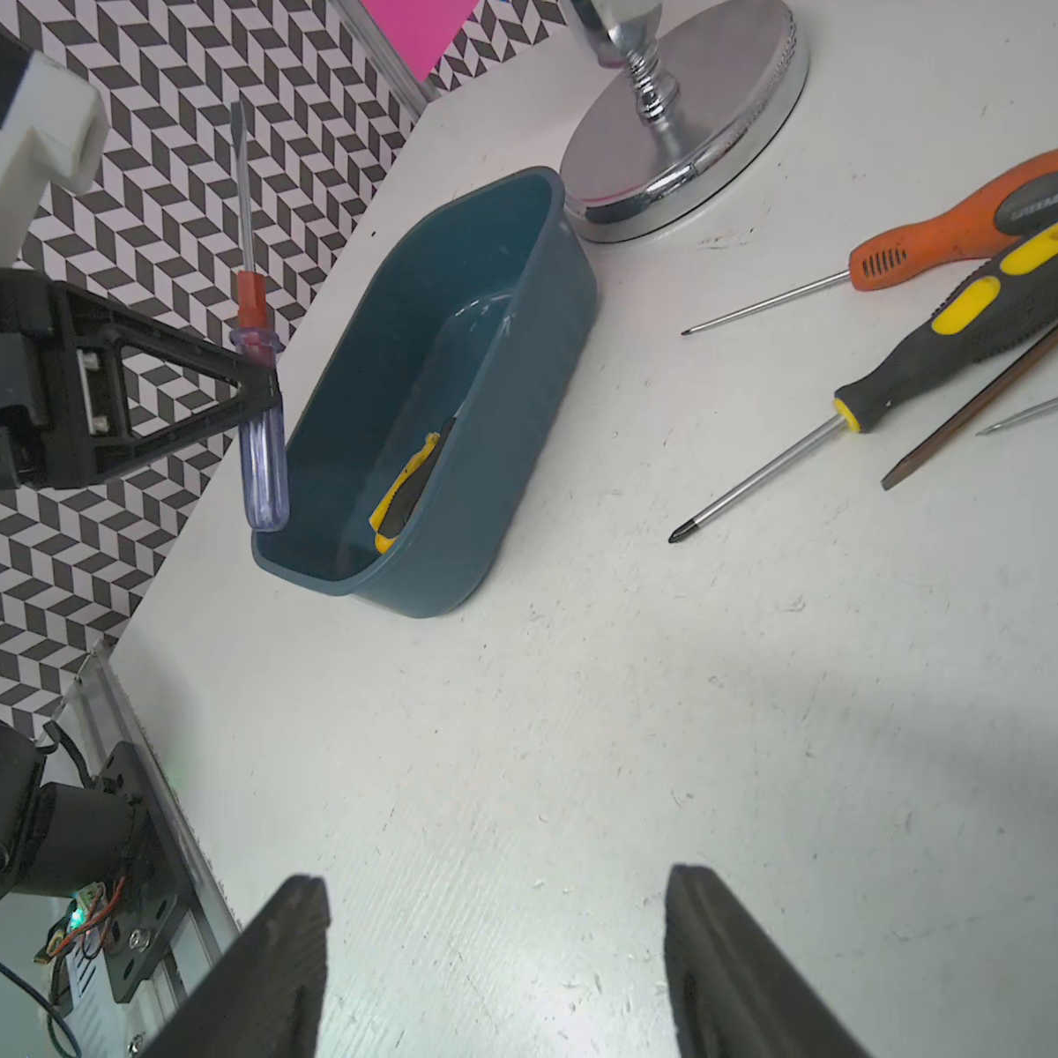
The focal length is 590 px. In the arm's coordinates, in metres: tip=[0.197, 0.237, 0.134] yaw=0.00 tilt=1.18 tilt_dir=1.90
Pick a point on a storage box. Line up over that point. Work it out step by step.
Storage box: at (447, 531)
Spot straight below the gripper: (711, 937)
Offset right in the image ≈ -0.070 m
Offset up in the image ≈ 0.146 m
Image right, in the arm's axes = (cos(yaw), sin(yaw)) = (cos(0.00), sin(0.00)) = (1.000, 0.000)
Image up, in the arm's axes = (-sin(yaw), cos(yaw)) = (0.000, 1.000)
Move = offset right × image right + offset up × image up = -0.070 × (1.000, 0.000) + 0.146 × (0.000, 1.000) = (-0.070, 0.146) m
Goal = tip + move = (0.197, 0.237) + (-0.070, 0.146) = (0.127, 0.383) m
Distance to move = √((-0.070)² + 0.146²) = 0.162 m
Lined up before the move (within 0.02 m)? 0.162 ≥ 0.02, so no
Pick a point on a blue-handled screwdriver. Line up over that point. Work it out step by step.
Blue-handled screwdriver: at (264, 477)
Spot straight below the gripper: (711, 937)
Offset right in the image ≈ -0.128 m
Offset up in the image ≈ 0.163 m
Image right, in the arm's axes = (cos(yaw), sin(yaw)) = (cos(0.00), sin(0.00)) = (1.000, 0.000)
Image up, in the arm's axes = (-sin(yaw), cos(yaw)) = (0.000, 1.000)
Move = offset right × image right + offset up × image up = -0.128 × (1.000, 0.000) + 0.163 × (0.000, 1.000) = (-0.128, 0.163) m
Goal = tip + move = (0.197, 0.237) + (-0.128, 0.163) = (0.069, 0.400) m
Distance to move = √((-0.128)² + 0.163²) = 0.207 m
Lined up before the move (within 0.02 m)? 0.207 ≥ 0.02, so no
